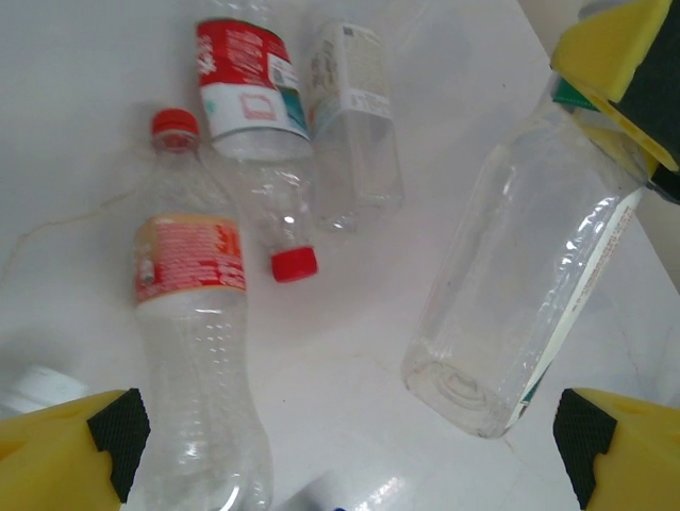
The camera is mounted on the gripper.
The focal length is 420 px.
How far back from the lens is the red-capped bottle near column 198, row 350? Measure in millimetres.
Approx. 215 mm

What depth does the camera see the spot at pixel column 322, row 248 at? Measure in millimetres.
Approx. 334 mm

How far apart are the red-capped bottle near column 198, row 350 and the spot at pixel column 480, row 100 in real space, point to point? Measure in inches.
Approx. 17.7 in

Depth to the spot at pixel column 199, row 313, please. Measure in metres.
Approx. 0.218 m

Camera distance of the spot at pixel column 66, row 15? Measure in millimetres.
Approx. 292 mm

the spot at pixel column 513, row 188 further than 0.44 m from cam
No

